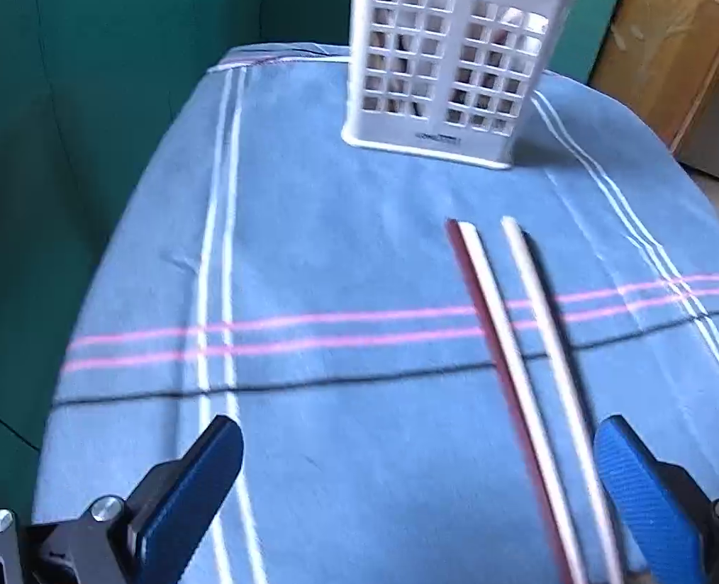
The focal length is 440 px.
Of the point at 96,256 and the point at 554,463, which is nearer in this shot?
the point at 554,463

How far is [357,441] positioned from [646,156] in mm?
422

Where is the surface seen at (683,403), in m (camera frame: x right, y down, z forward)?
(0.189, 0.067, 0.199)

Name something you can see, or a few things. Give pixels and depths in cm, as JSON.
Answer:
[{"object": "blue cloth", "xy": [345, 242], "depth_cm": 25.9}, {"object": "white slotted utensil basket", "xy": [452, 58], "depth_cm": 26.2}]

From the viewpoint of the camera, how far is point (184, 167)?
0.30m

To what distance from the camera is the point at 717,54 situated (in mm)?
699

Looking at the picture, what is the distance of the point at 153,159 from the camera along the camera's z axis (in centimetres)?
30.4

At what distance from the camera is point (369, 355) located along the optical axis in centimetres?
21.1

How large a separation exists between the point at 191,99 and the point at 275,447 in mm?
336

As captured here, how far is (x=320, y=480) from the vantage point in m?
0.17

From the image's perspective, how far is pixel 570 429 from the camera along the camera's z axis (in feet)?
0.62

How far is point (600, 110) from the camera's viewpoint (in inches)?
16.62

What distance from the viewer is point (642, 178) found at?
0.35 meters

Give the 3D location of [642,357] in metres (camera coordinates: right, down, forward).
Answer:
(0.169, 0.040, 0.220)

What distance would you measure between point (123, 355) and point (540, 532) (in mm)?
214

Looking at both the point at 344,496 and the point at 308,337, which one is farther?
the point at 308,337

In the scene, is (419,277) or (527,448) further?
(419,277)

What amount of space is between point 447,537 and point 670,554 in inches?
4.40
